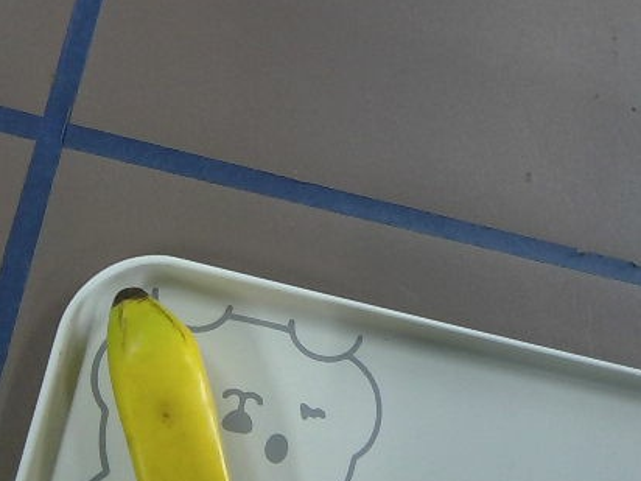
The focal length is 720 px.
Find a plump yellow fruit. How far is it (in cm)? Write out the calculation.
Location: (167, 411)
Endpoints: (128, 440), (217, 419)
Span in pixels = sqrt((217 - 128)**2 + (440 - 419)**2) = 91 px
Actual span ~ 2.9 cm
Distance from the camera = focal length * actual span / span in pixels = 720 * 2.9 / 91 = 22.9 cm
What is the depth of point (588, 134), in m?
0.345
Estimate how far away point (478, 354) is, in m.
0.306
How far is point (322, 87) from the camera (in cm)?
31.2
